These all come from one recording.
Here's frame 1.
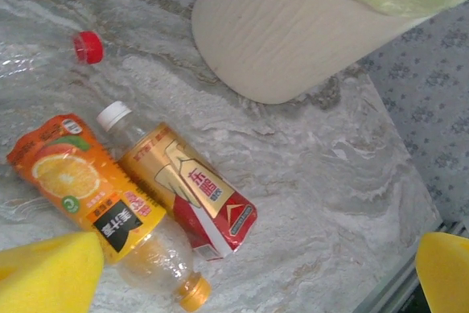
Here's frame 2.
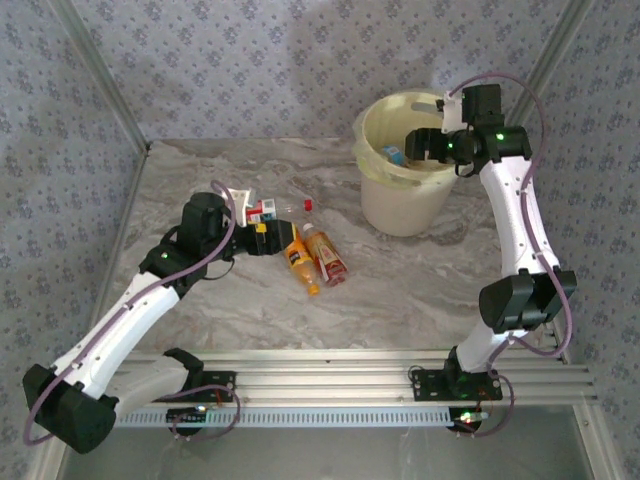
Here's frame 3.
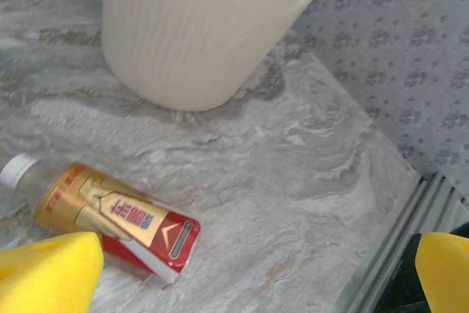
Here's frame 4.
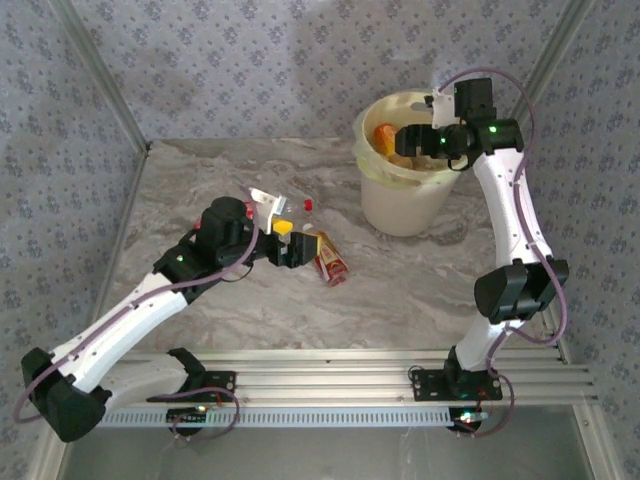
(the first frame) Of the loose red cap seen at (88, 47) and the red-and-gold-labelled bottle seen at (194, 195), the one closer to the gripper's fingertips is the red-and-gold-labelled bottle.
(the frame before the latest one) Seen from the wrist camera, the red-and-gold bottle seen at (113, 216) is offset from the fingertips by 5 in left.
